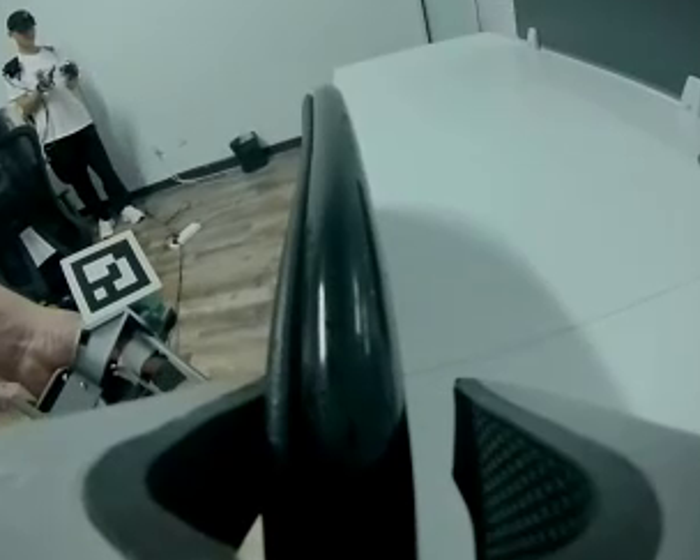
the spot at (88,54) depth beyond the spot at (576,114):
143.5 centimetres.
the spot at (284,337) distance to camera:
10.0 centimetres.
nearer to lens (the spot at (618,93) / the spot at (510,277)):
The spot at (510,277).
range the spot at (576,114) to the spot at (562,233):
29.3 centimetres.
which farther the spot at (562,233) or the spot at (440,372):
The spot at (562,233).
